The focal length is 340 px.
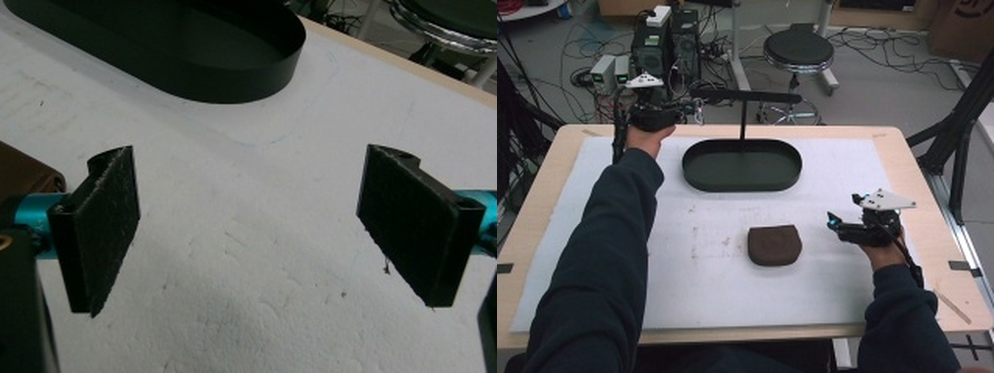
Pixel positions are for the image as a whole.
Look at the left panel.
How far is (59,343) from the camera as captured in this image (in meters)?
0.129

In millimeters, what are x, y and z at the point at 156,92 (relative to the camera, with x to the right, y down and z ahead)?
(-68, -69, 244)

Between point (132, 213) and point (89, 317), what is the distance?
0.206 feet

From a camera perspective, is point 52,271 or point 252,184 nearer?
point 52,271

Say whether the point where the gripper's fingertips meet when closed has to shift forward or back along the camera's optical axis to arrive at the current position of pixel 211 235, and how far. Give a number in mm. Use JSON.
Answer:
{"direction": "forward", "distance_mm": 63}

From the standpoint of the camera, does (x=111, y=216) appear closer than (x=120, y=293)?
Yes

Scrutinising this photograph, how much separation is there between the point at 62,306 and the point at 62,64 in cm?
18.9

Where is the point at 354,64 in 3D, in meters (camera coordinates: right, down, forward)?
(0.100, -0.116, 0.328)

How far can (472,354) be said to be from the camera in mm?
164

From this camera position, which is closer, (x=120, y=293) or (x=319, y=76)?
(x=120, y=293)

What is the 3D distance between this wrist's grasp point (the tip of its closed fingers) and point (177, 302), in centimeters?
6.7

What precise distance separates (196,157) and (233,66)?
4.54 inches

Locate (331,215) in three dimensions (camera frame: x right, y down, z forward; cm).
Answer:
(4.8, 1.7, 20.2)

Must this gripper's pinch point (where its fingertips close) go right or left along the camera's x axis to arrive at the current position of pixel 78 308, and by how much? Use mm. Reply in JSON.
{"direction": "left", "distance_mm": 39}

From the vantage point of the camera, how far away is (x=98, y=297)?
3.12 inches

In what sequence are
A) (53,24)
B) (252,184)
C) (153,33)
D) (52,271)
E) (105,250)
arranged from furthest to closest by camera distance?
(153,33), (53,24), (252,184), (52,271), (105,250)

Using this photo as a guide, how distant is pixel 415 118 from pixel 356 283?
17.3 cm

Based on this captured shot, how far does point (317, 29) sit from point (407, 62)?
0.103 metres

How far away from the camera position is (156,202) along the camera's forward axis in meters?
0.182

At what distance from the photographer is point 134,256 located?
0.159 m

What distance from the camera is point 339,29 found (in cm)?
179.6

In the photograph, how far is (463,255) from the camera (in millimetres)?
79

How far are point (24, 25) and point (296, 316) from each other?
30.7 centimetres

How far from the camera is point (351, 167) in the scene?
233 mm

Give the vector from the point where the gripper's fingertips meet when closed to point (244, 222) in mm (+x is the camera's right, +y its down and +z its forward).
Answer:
(-2, 13, 72)

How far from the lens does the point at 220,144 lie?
0.222 m

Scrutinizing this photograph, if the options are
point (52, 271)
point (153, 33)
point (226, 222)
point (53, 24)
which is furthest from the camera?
point (153, 33)
